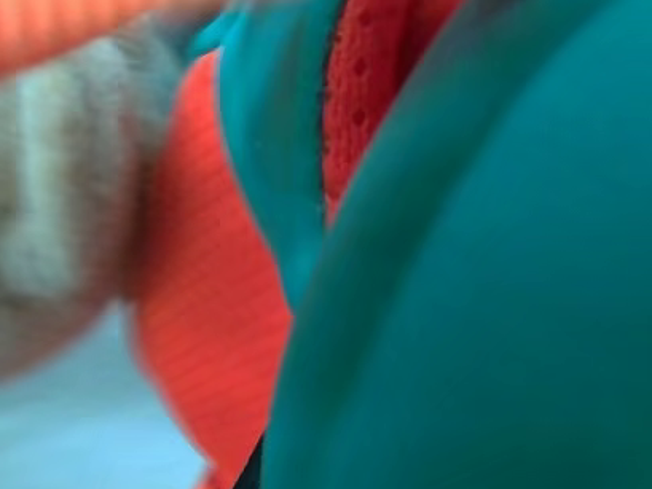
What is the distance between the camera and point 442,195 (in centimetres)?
5.6

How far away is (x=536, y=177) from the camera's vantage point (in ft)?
0.177

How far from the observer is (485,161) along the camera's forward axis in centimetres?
5.5

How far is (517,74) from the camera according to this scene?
0.179 ft

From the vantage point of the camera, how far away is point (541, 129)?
5.4cm

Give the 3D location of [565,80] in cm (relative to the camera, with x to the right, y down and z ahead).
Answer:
(2.0, -1.4, 5.3)

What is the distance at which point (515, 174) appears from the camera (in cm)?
5.4

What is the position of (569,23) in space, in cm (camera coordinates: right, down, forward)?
(2.0, -1.9, 5.4)

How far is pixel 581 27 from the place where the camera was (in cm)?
5.4

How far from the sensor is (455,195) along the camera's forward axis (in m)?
0.055

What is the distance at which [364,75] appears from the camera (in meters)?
0.077
